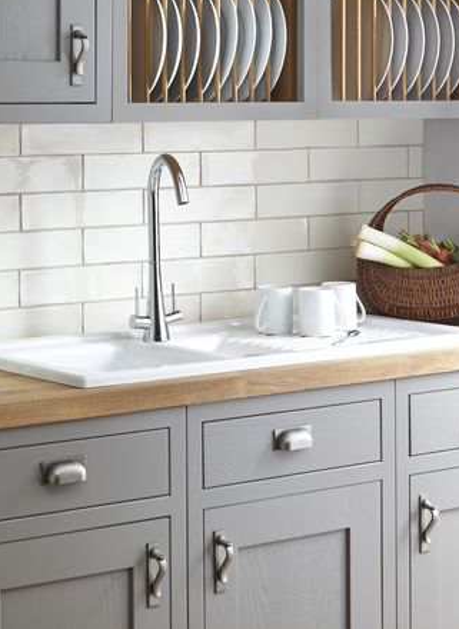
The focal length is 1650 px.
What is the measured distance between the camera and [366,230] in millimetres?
4114

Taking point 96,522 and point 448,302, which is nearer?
point 96,522

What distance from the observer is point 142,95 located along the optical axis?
3.54 meters

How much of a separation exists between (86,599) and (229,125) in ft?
4.67

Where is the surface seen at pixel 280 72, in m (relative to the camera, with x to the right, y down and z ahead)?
(0.12, -0.55, 3.76)

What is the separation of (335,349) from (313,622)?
58cm

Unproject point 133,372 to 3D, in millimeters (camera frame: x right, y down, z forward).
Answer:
(-184, 111, 3166)

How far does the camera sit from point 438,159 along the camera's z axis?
4.43 metres

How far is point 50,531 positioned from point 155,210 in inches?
36.7

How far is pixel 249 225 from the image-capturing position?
163 inches

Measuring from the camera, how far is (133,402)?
3116 millimetres

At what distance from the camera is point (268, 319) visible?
3887 mm

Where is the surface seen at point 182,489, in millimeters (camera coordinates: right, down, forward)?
(-92, 342, 3230)

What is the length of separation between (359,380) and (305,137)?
37.9 inches

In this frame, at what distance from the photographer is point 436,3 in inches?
160

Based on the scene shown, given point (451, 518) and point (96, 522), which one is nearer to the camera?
point (96, 522)

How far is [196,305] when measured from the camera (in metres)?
4.05

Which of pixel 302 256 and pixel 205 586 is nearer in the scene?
pixel 205 586

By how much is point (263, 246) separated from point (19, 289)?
0.73m

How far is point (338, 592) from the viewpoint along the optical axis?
3.52 m

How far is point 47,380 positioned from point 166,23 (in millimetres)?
863
